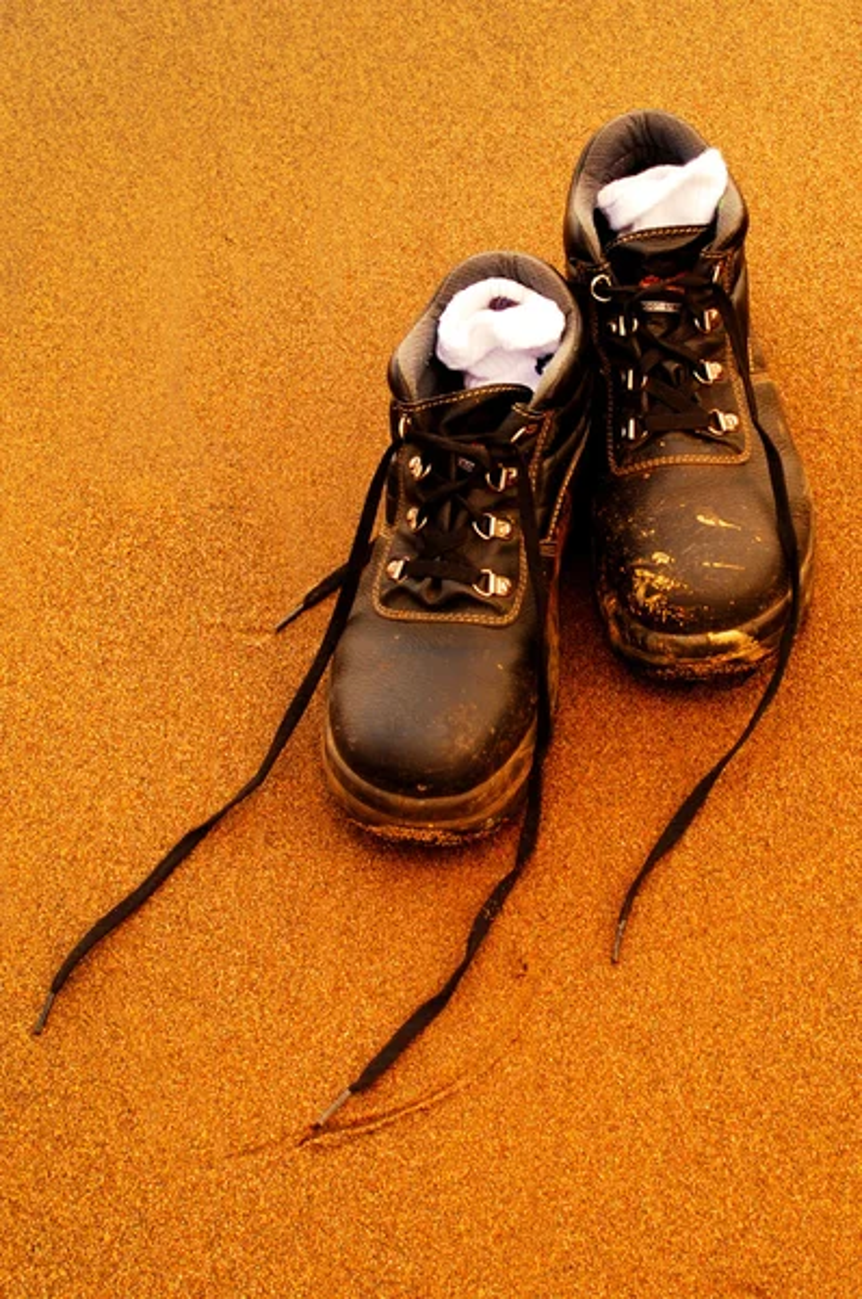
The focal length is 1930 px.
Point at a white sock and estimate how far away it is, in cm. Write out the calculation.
Location: (499, 332)
Edges: (438, 343), (564, 323)
Size in the image = √((564 - 438)² + (343 - 323)²) = 128 px
Actual size ≈ 6.7 cm
Depth = focal length · actual size / size in the image = 1930 · 6.7 / 128 = 101.0 cm
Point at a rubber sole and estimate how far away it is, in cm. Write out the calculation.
Location: (704, 644)
Edges: (616, 650), (804, 615)
Size in the image = √((804 - 616)² + (650 - 615)²) = 191 px
Actual size ≈ 10.1 cm
Depth = focal length · actual size / size in the image = 1930 · 10.1 / 191 = 102.1 cm
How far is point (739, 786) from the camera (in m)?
1.00
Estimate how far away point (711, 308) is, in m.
1.04
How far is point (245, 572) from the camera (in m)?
1.12
